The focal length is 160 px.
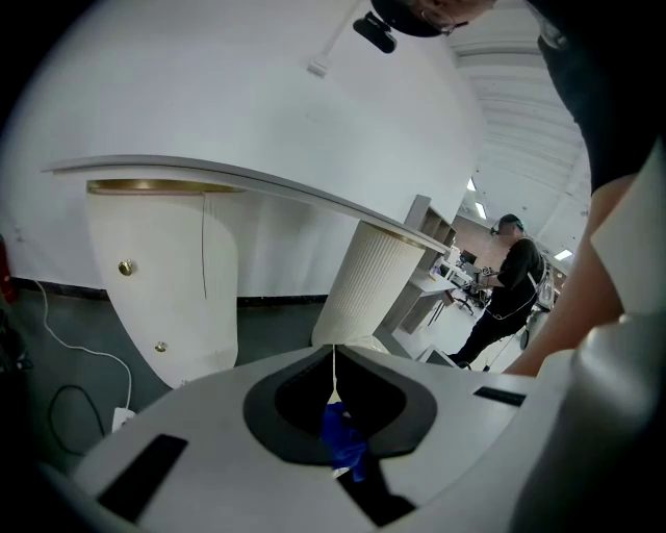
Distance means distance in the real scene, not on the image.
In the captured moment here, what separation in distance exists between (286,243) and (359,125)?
0.716 metres

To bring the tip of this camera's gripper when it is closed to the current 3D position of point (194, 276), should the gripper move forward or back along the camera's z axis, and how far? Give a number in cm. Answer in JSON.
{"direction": "forward", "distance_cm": 13.1}

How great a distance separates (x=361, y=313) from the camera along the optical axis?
606 millimetres

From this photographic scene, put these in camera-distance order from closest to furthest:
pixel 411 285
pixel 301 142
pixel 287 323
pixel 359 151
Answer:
pixel 301 142, pixel 359 151, pixel 287 323, pixel 411 285

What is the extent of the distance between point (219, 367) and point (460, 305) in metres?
4.685

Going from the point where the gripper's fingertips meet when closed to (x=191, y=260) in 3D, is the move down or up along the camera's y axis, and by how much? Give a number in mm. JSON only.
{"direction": "up", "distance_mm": 67}

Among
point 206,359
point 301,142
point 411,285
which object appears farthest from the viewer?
point 411,285

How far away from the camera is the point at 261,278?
823mm

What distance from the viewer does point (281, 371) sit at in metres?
0.071

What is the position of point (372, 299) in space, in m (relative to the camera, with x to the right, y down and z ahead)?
(0.151, 0.117, 0.575)

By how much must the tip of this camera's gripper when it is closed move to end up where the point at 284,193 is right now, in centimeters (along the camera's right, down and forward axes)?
(-7.2, -15.6, 8.6)

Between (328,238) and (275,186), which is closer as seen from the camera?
(275,186)

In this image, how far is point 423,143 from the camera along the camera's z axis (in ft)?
2.696

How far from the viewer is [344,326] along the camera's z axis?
0.643 metres

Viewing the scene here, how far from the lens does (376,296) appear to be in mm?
568

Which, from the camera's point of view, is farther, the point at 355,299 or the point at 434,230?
the point at 434,230

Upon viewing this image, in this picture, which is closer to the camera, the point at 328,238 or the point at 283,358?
the point at 283,358

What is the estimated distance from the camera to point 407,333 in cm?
166.6

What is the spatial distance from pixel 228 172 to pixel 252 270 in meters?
0.702

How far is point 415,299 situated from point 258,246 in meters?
1.083

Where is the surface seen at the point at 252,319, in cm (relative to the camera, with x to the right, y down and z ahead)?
(-45.4, 29.0, 81.8)

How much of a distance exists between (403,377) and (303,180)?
2.562 ft

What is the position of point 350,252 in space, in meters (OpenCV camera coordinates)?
(0.069, -0.061, 0.594)

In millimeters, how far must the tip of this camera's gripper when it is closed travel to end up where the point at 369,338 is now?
367

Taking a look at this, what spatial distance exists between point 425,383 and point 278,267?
85.4 cm

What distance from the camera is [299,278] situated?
951 millimetres

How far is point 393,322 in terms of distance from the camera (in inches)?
47.92
